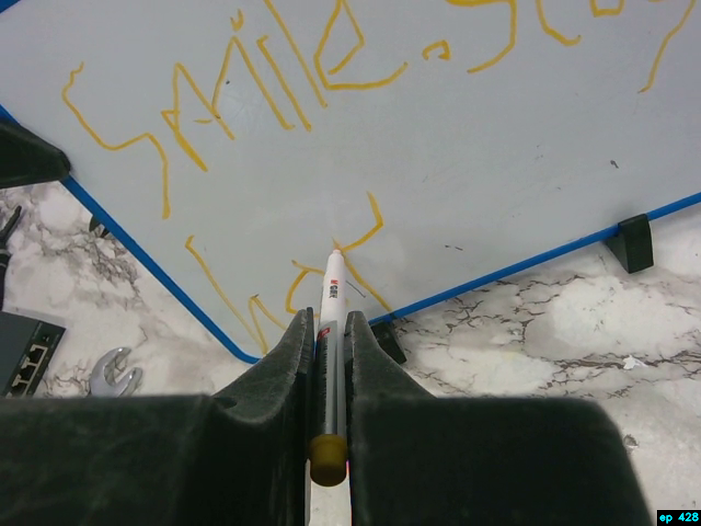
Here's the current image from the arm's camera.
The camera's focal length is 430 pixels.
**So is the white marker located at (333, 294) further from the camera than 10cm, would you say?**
Yep

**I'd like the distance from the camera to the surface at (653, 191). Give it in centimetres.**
21.2cm

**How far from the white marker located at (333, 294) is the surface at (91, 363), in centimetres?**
28.3cm

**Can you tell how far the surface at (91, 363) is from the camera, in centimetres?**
34.8cm

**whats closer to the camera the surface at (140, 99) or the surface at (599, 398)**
The surface at (140, 99)

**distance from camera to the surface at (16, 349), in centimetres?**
35.1cm

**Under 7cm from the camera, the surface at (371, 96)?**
Nope

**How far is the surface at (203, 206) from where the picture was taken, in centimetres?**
19.9cm

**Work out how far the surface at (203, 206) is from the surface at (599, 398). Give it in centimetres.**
21.5cm

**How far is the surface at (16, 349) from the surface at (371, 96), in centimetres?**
36.2cm

